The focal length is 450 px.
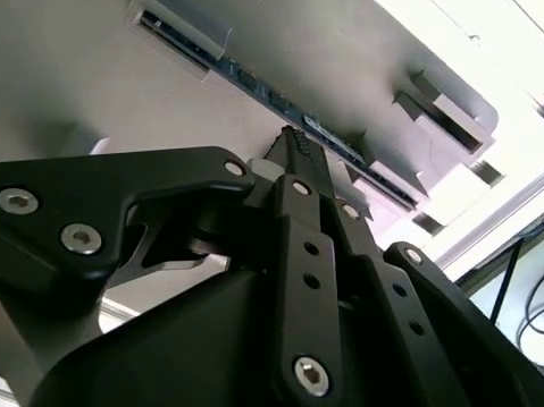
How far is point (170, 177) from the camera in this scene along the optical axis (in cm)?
10.2

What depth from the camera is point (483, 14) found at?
18.2 cm

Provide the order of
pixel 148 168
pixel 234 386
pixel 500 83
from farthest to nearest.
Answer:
pixel 500 83 > pixel 148 168 > pixel 234 386

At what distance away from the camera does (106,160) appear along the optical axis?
97 mm

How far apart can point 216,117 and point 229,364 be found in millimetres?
143

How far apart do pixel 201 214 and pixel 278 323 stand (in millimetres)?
47

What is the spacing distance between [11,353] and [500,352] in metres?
0.095

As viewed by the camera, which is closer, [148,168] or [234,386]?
[234,386]

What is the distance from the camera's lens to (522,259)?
3.945 feet

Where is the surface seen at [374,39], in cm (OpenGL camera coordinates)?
(4.2, 6.7, -18.1)

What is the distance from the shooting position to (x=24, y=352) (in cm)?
6.9

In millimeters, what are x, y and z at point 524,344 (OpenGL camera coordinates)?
(787, -439, -1426)

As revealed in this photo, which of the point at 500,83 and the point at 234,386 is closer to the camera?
the point at 234,386

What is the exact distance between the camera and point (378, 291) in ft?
0.311

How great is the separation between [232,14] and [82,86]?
0.071 meters

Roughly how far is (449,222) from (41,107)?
21.0 centimetres

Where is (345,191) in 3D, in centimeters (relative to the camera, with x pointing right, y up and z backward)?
(3.6, 0.6, -21.9)

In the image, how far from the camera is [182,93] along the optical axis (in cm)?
19.0

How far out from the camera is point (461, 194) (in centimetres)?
23.4

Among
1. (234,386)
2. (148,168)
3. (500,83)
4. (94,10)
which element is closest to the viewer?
(234,386)

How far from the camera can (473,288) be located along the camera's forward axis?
4.173 feet

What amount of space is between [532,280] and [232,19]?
1334 mm

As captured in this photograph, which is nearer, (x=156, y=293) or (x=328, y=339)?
(x=328, y=339)
